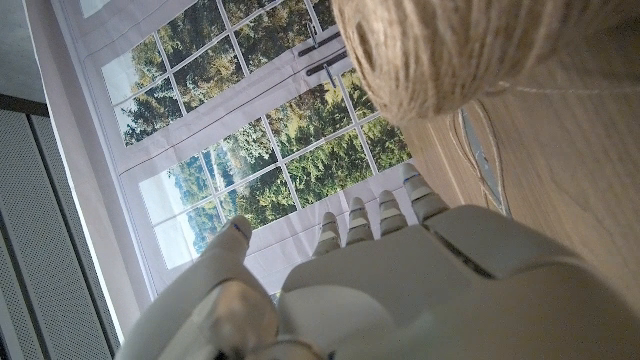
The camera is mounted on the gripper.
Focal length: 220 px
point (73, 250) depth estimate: 1102 mm
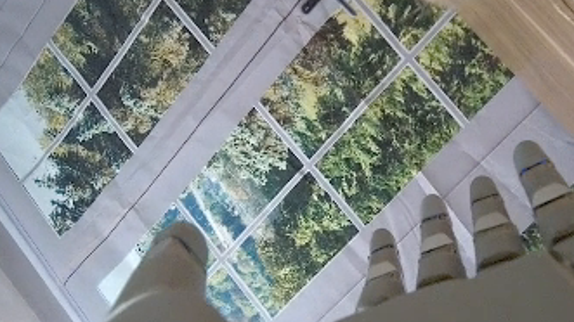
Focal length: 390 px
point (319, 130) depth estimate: 564 mm
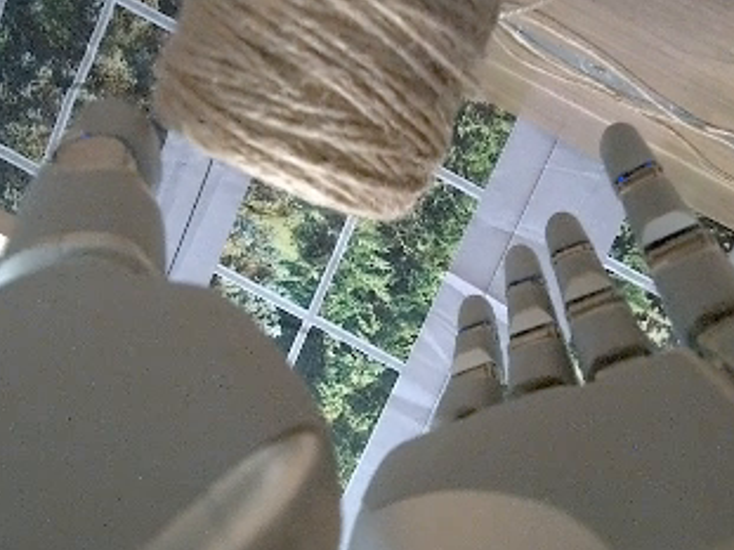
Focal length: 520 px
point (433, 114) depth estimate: 115 mm
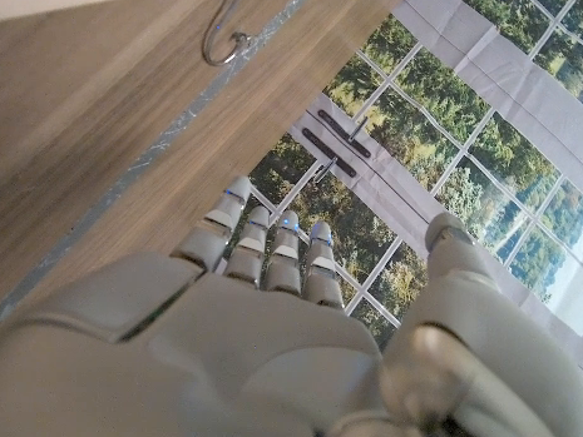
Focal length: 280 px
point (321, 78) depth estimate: 480 mm
